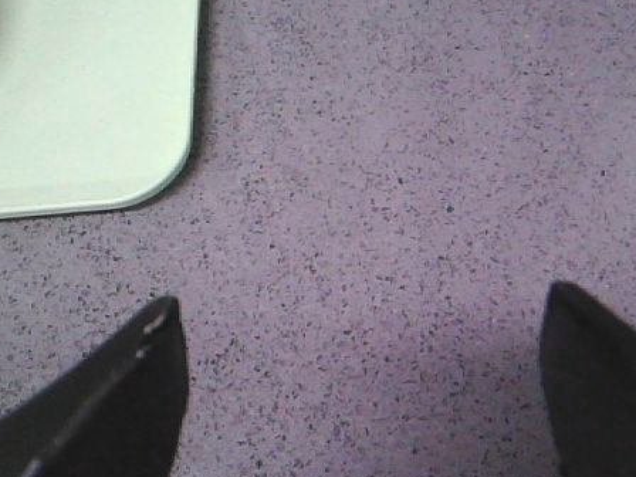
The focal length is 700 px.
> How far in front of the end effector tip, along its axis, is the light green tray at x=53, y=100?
Still 9.8 inches.
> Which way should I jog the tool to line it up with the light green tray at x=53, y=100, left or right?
From what I can see, left.
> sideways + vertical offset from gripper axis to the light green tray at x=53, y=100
It's 6.4 inches to the left and 1.2 inches down.
